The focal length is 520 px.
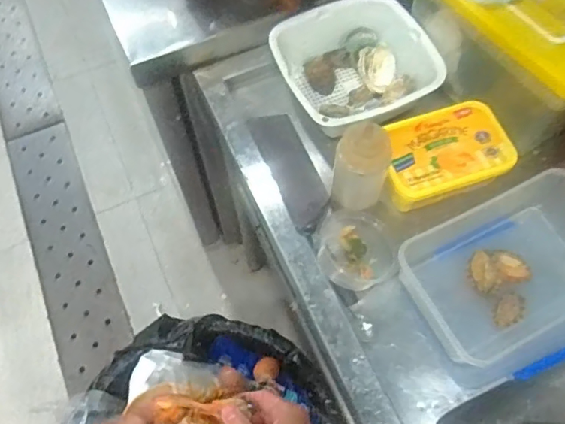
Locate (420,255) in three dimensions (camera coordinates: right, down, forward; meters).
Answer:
(0.182, 0.057, 0.684)

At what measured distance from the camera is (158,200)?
64.72 inches

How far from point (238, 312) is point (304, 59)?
78.5 centimetres

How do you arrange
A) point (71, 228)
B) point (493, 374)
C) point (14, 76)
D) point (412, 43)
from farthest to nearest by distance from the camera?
1. point (14, 76)
2. point (71, 228)
3. point (412, 43)
4. point (493, 374)

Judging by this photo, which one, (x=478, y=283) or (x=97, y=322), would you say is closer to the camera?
(x=478, y=283)

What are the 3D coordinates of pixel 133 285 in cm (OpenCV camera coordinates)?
(-43.0, 21.1, 149.0)

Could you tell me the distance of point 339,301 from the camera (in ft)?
2.158

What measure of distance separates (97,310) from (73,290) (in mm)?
97

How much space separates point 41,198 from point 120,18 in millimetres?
962

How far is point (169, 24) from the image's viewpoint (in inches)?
32.81

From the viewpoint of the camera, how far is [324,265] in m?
0.681

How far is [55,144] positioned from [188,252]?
613 millimetres

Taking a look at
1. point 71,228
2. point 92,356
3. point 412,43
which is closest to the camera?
point 412,43

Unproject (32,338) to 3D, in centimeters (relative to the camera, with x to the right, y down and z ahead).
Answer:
(-68.1, 34.5, 140.9)

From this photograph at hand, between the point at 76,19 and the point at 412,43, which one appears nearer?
the point at 412,43

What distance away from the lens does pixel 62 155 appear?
5.584ft

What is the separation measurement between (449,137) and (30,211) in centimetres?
134.7

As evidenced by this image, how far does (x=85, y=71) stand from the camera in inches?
72.76

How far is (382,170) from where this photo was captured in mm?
616

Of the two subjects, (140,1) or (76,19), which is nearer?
(140,1)

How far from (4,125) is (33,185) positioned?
27.0 centimetres

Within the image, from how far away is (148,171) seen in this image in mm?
1680

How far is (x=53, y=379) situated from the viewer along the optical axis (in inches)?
53.72
